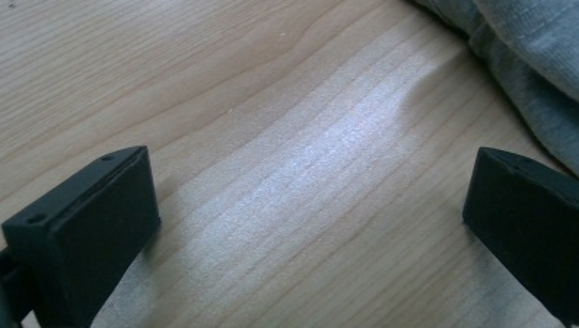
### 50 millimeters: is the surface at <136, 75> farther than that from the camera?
yes

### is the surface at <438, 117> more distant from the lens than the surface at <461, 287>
yes

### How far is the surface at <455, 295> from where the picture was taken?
90 millimeters

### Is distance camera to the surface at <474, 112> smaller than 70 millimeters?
no

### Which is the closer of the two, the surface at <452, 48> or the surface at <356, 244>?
the surface at <356, 244>

